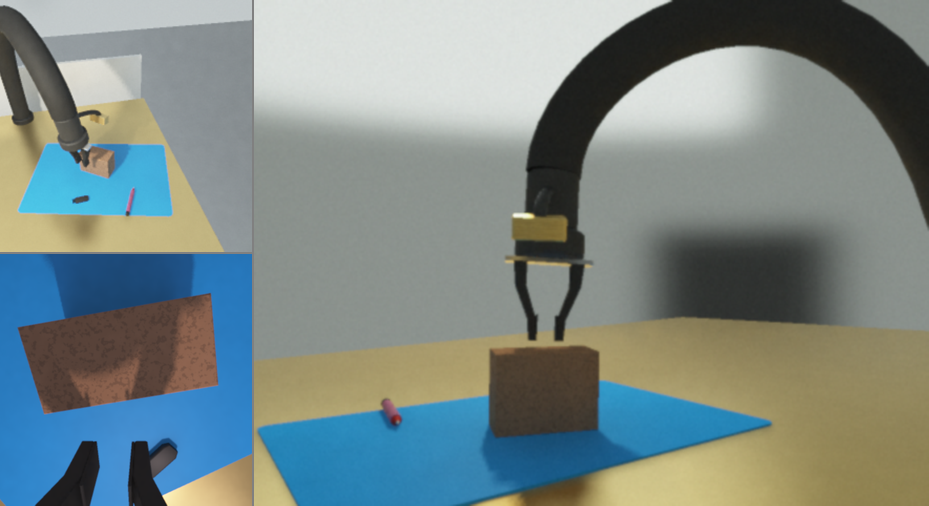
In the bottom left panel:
**Question:** How far is it, along the gripper's heading, from the fingertips to the box?
**Answer:** 1.0 cm

**Question:** Distance the end effector must still advance to come level with the plug?
**Answer:** 6.7 cm

**Question:** Which way should I jog the tool to line it up with the plug, left or right?
**Answer:** Right

**Question:** How far is the box displaced sideways from the gripper fingers?
**Answer:** Right 0.5 cm

